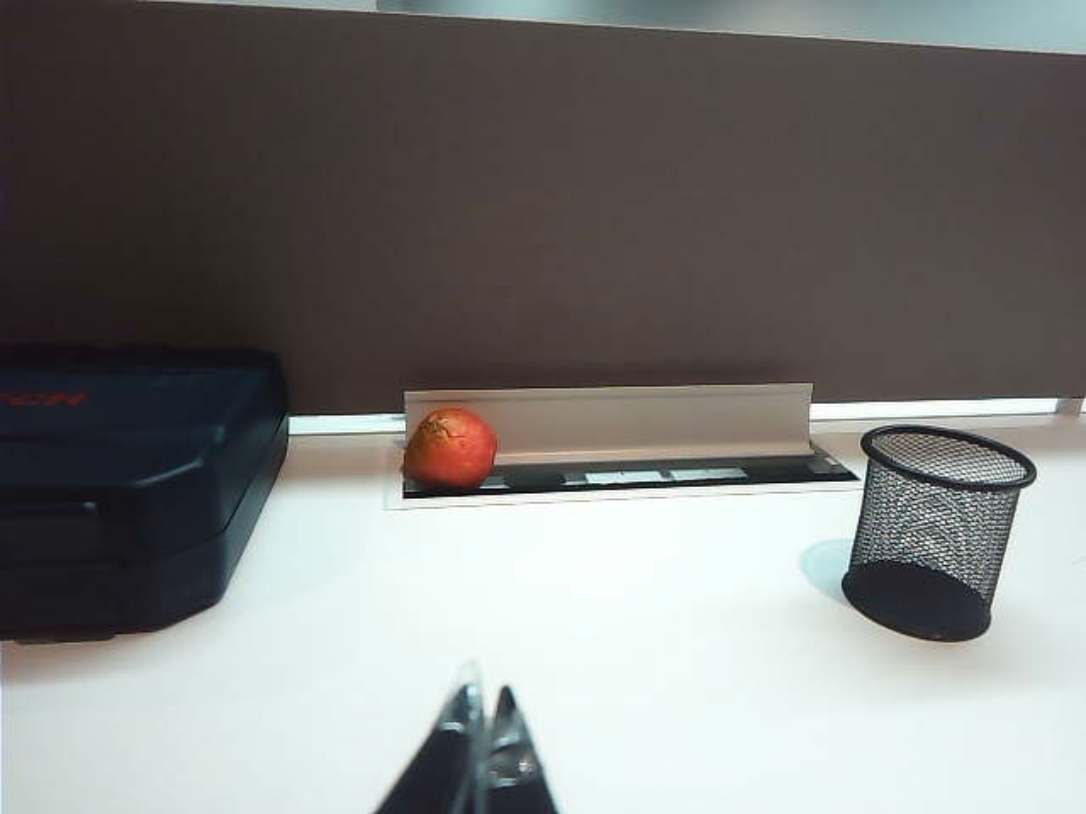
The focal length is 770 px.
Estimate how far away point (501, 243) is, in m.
0.65
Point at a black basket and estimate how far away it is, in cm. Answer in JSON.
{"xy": [940, 490], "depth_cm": 41.0}
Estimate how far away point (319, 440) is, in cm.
68.7
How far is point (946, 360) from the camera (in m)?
0.76
